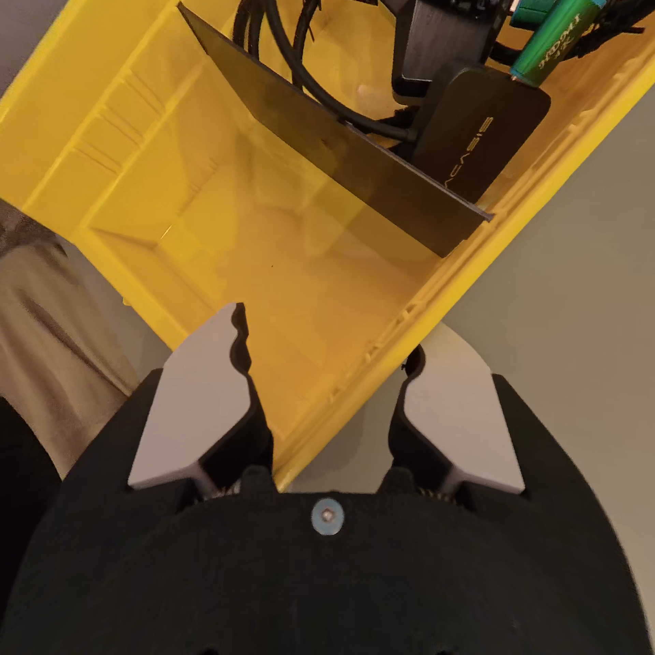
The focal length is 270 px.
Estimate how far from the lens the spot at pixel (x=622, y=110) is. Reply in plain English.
It's 3.2 inches away.
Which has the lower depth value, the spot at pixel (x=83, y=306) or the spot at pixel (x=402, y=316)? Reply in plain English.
Going with the spot at pixel (x=402, y=316).
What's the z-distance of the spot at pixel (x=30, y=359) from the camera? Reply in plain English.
It's roughly 10.1 inches from the lens.
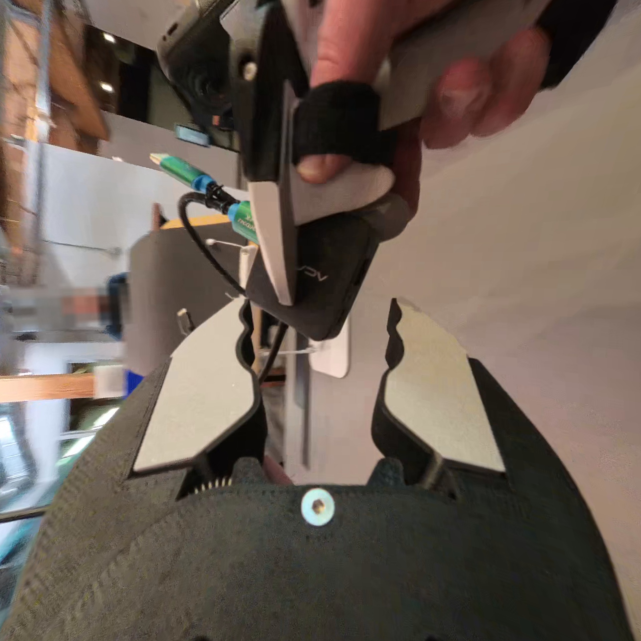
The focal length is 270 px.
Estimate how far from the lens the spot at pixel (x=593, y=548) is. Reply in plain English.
It's 1.9 inches away.
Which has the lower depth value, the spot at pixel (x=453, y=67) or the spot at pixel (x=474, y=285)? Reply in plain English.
Going with the spot at pixel (x=453, y=67).
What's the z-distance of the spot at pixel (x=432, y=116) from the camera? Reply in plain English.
It's roughly 4.5 inches from the lens.
